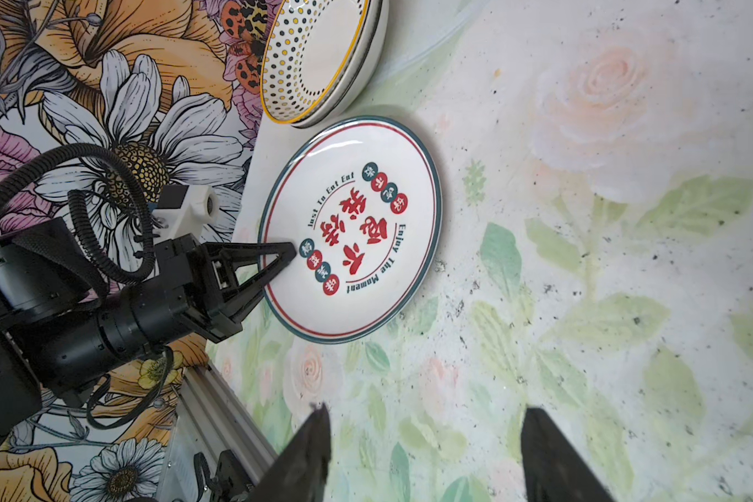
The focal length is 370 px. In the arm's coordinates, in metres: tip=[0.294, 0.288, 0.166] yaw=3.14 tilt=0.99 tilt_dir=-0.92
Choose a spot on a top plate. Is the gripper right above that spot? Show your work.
Top plate: at (353, 201)
Spot straight below the gripper: (611, 372)
Gap right in the picture ≈ -0.221 m
Gap up in the picture ≈ 0.137 m
Picture right, in the arm's axes = (cos(yaw), sin(yaw)) = (cos(3.14), sin(3.14)) = (-1.000, 0.002)
Picture up, in the arm's axes = (-sin(yaw), cos(yaw)) = (-0.002, -1.000)
Move = gap right × picture right + gap up × picture up = -0.221 × (-1.000, 0.002) + 0.137 × (-0.002, -1.000) = (0.221, -0.137) m
New position = tip + move = (0.294, 0.288) + (0.221, -0.137) = (0.515, 0.151) m
Length of the move = √(0.221² + (-0.137)²) = 0.260 m
Lined up (within 0.02 m)? 0.260 ≥ 0.02, so no
